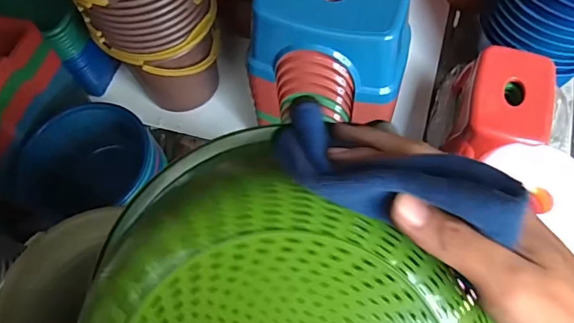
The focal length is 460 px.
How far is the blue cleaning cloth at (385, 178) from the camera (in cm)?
22.4
